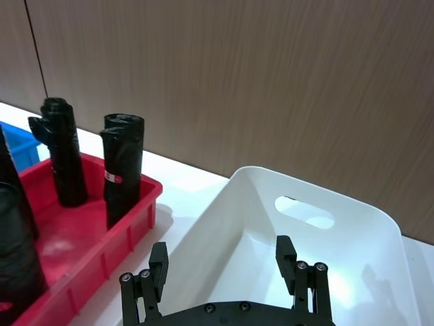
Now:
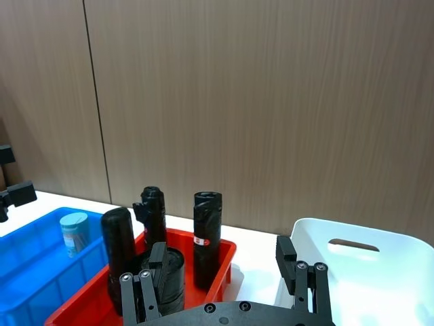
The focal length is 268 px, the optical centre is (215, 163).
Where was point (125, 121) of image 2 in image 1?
[56, 9]
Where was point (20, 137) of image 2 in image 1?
out of view
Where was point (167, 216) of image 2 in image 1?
hidden
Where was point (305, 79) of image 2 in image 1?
out of view
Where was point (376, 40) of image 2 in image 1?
out of view
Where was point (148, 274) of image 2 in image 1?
on the gripper
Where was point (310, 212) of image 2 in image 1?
[272, 159]
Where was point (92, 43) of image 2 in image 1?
out of view
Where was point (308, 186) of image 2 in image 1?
[274, 126]
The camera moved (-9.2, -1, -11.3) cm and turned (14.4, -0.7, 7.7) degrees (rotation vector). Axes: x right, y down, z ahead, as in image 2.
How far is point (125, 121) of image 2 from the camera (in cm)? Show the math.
In image 1: (56, 9)
Lens distortion: small
With the camera's turn undone = (56, 9) rotated by (-14.4, 0.7, -7.7) degrees = (62, 109)
Parallax in x = 62 − 125 = -63 px
Pixels from centre = 62 − 215 = -153 px
Depth = (focal length × move right − pixels from centre × move ahead) / parallax = (268 × (-9.2) − (-153) × (-11.3)) / (-63) = (-2465.6 − 1728.9) / (-63) = -4194.5 / (-63) = 66.6 cm
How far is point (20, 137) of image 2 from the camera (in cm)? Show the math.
In image 1: out of view, so can't triangulate
Estimated depth ≈ 77.9 cm
